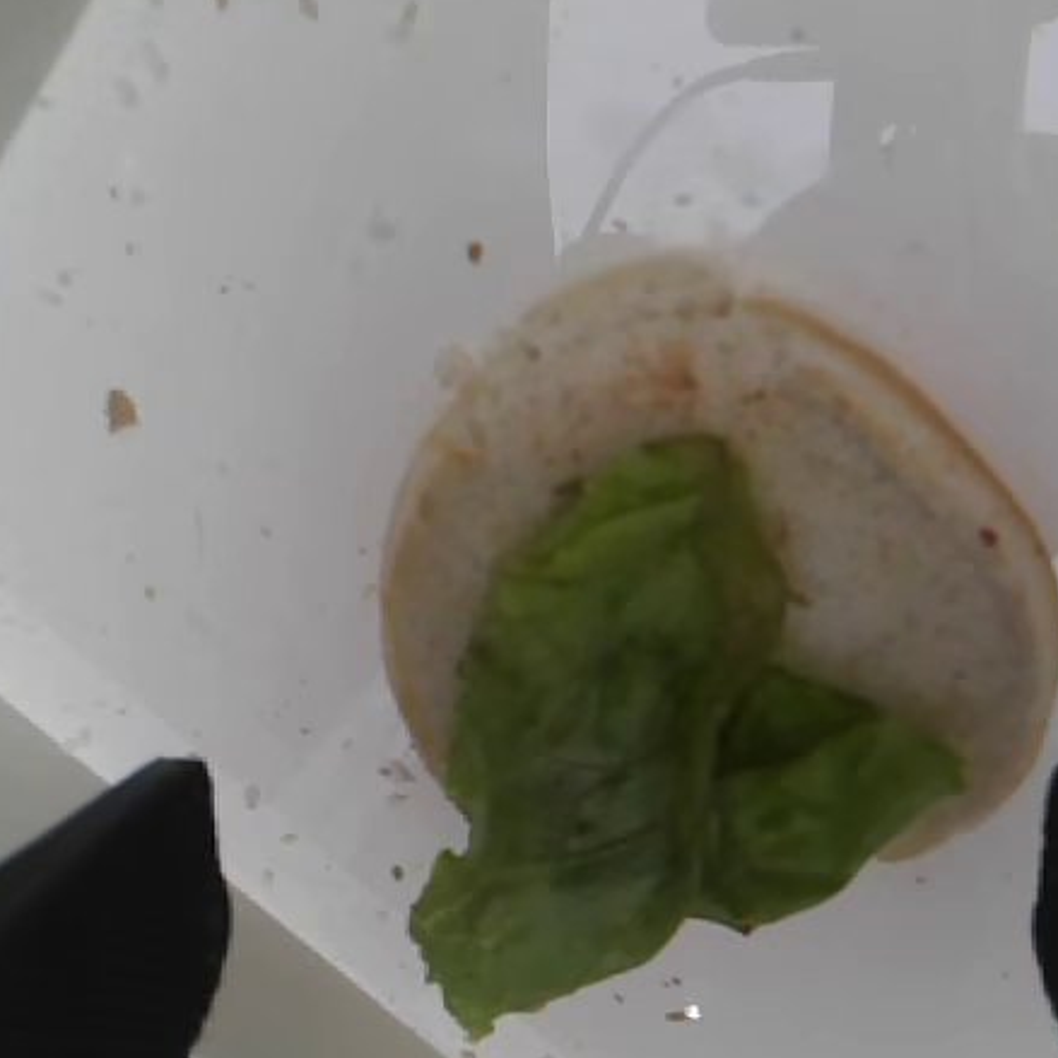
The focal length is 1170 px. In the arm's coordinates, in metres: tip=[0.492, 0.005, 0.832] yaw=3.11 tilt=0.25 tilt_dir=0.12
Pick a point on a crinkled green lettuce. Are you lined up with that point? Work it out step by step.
Crinkled green lettuce: at (622, 712)
Spot straight below the gripper: (684, 714)
Offset right in the picture: about -0.008 m
Offset up in the picture: about 0.000 m
Picture right, in the arm's axes = (cos(yaw), sin(yaw)) = (cos(3.11), sin(3.11)) = (-1.000, 0.032)
Picture up, in the arm's axes = (-sin(yaw), cos(yaw)) = (-0.032, -1.000)
Move = offset right * picture right + offset up * picture up = -0.008 * (-1.000, 0.032) + 0.000 * (-0.032, -1.000) = (0.008, 0.000) m
New position = tip + move = (0.492, 0.005) + (0.008, 0.000) = (0.500, 0.005) m
Length of the move = sqrt(0.008^2 + 0.000^2) = 0.008 m
Lined up (within 0.02 m)? 0.008 < 0.02, so yes
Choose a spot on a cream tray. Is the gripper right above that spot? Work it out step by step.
Cream tray: at (220, 275)
Spot straight below the gripper: (684, 714)
Offset right in the picture: about -0.069 m
Offset up in the picture: about 0.045 m
Picture right, in the arm's axes = (cos(yaw), sin(yaw)) = (cos(3.11), sin(3.11)) = (-1.000, 0.032)
Picture up, in the arm's axes = (-sin(yaw), cos(yaw)) = (-0.032, -1.000)
Move = offset right * picture right + offset up * picture up = -0.069 * (-1.000, 0.032) + 0.045 * (-0.032, -1.000) = (0.068, -0.047) m
New position = tip + move = (0.492, 0.005) + (0.068, -0.047) = (0.560, -0.042) m
Length of the move = sqrt(0.068^2 + (-0.047)^2) = 0.083 m
Lined up (within 0.02 m)? 0.083 >= 0.02, so no
